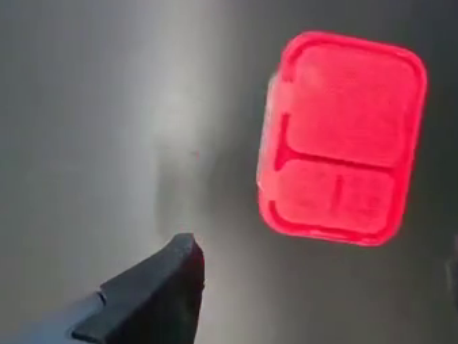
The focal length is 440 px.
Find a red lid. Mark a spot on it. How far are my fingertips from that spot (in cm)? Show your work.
Where the fingertips would meet: at (325, 257), depth ≈ 11.0 cm
Red lid: at (343, 136), depth ≈ 13.3 cm
Ahead = object depth − fingertip depth = 13.3 − 11.0 = 2.3 cm
Right of the fingertips ≈ 0.8 cm
Down from the fingertips ≈ -3.2 cm
Distance = √(ahead² + right² + down²) = √(2.3² + 0.8² + (-3.2)²) = 4.0 cm
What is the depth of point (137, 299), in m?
0.070
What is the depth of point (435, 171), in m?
0.226
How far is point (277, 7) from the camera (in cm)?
20.9
